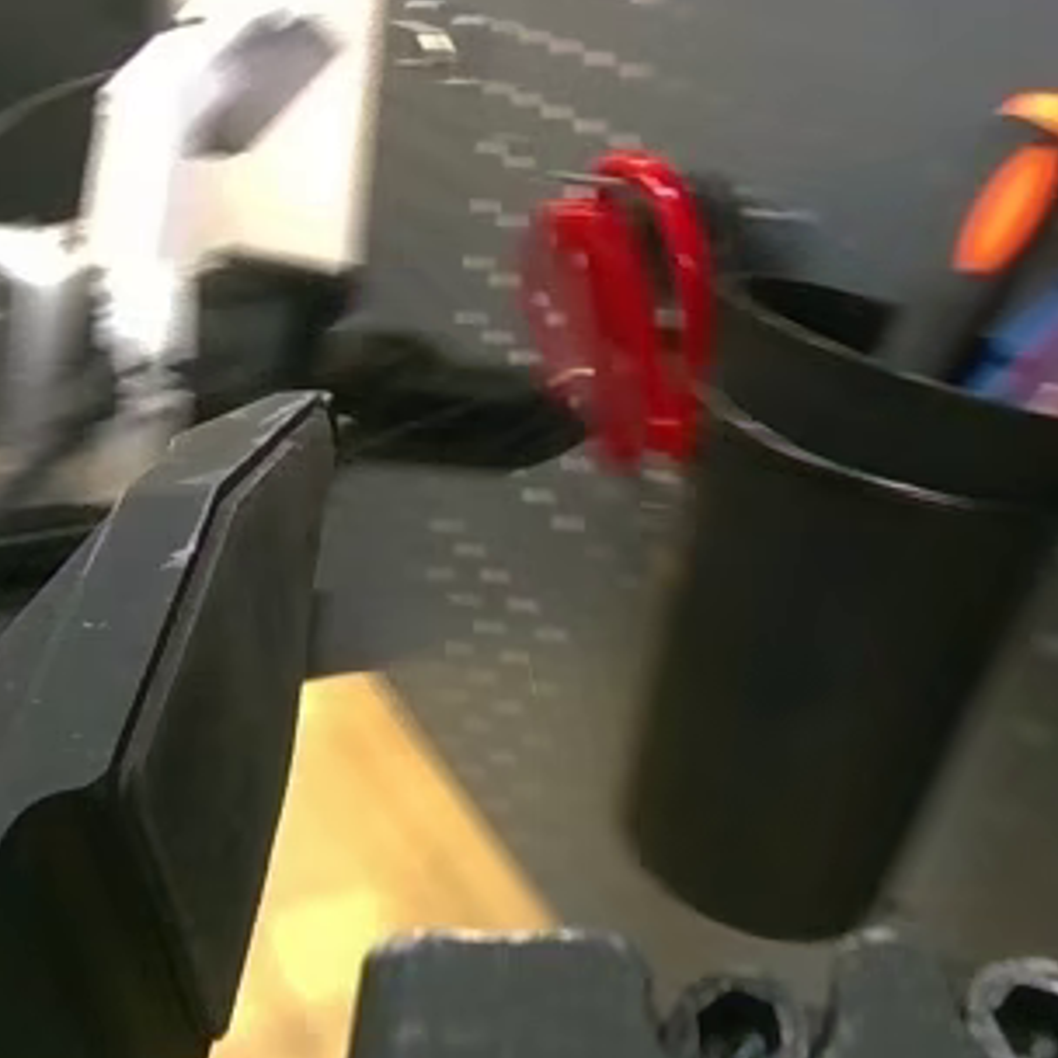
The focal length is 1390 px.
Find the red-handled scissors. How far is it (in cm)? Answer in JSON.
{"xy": [614, 269], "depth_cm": 39.1}
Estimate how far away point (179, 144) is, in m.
0.36
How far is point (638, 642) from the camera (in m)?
0.47
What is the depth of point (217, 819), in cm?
9.3
